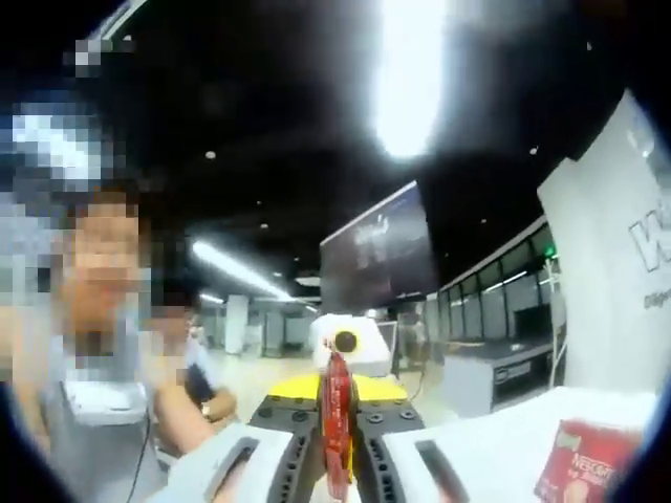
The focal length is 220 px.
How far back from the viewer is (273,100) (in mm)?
1248

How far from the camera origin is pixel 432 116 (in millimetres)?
1325

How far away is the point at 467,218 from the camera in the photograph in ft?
8.433

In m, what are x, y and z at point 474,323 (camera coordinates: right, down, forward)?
(3.083, 1.175, 4.185)

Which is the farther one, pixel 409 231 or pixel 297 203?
pixel 297 203

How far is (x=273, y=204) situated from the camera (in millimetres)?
2538

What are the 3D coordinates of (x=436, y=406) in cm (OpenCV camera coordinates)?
(127.6, 173.2, 224.2)

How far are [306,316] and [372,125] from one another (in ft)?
14.064

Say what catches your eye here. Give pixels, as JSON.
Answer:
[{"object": "pouch", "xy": [336, 424]}, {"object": "red coffee packet", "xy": [582, 461]}]

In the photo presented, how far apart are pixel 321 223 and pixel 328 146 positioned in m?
1.292

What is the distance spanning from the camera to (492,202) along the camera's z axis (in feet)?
7.150

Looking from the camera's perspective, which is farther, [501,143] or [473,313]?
[473,313]

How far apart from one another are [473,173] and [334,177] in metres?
1.470

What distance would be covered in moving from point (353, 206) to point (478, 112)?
176.5 cm

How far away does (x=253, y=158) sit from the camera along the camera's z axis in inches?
71.87

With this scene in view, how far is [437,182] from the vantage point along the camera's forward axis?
6.758 ft

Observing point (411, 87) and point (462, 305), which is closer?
point (411, 87)

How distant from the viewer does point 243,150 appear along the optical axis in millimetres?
1712
